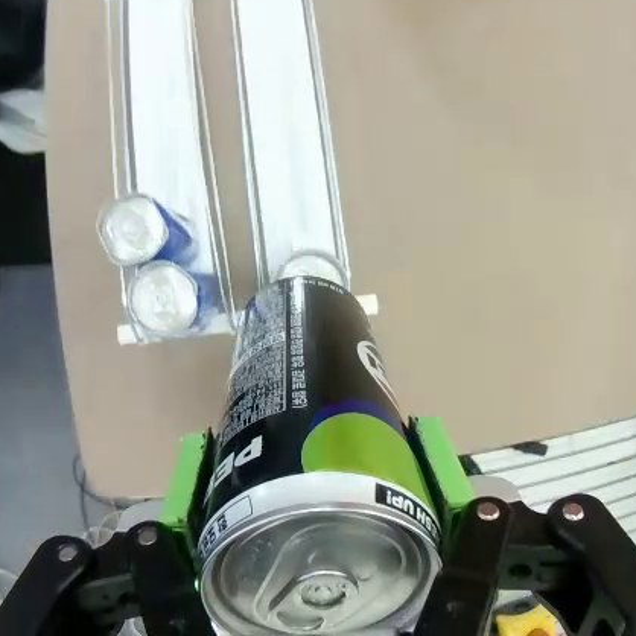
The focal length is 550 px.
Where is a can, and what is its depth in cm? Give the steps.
Position in the image: (140, 232)
Edge pixels: (145, 195), (147, 260)
Size in the image = √((147 - 145)² + (260 - 195)²) = 65 px
Actual size ≈ 4.7 cm
Distance = focal length · actual size / size in the image = 550 · 4.7 / 65 = 39.8 cm
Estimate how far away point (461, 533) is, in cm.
9.4
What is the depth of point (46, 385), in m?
1.408
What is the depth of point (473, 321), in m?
0.521
